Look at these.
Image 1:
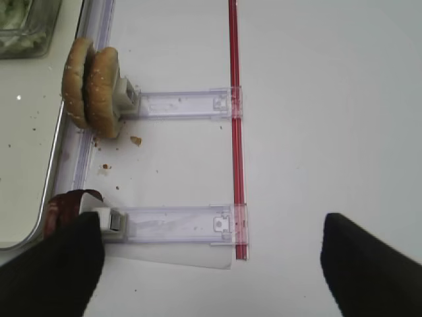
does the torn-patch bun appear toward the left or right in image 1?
left
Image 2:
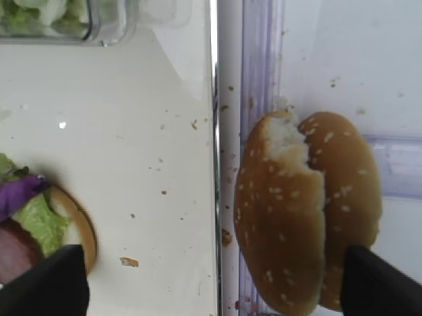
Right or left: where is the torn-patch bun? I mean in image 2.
right
